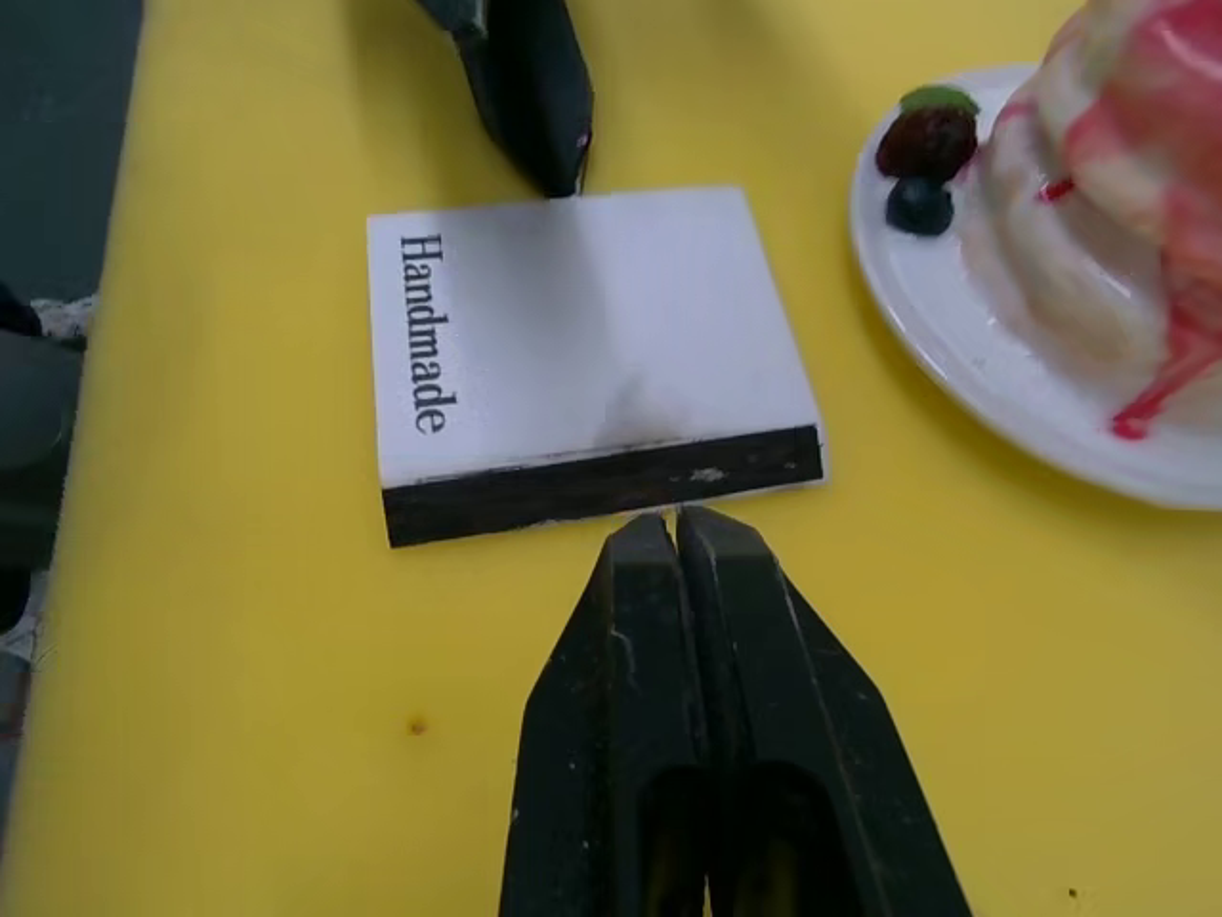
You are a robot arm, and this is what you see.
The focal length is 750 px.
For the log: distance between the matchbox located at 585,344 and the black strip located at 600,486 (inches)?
roughly 1.2 in
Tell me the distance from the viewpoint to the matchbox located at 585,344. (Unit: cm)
roughly 14.7 cm
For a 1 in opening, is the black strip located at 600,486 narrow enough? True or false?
true
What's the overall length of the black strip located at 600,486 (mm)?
roughly 81 mm
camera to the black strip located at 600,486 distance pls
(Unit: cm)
roughly 13.7 cm
